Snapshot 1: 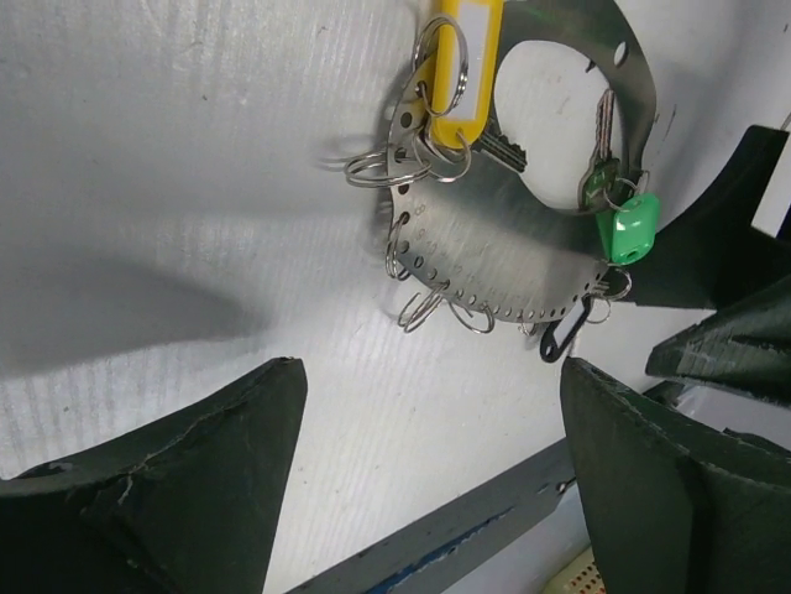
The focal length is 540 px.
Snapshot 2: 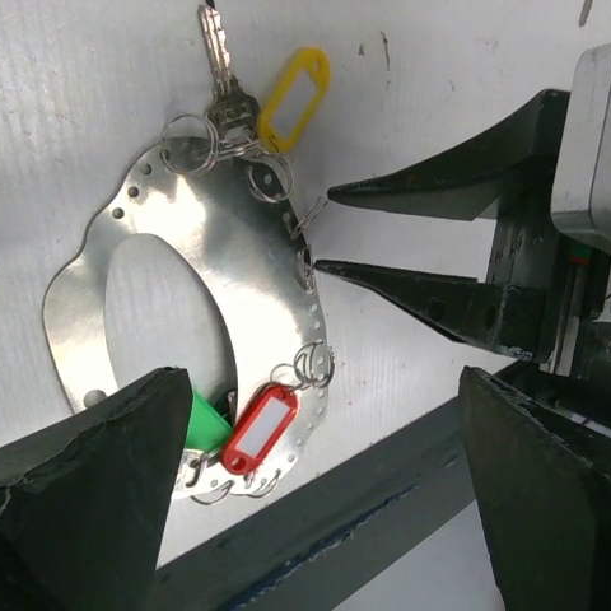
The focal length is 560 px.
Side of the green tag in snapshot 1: right.
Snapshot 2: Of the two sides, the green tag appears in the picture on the left.
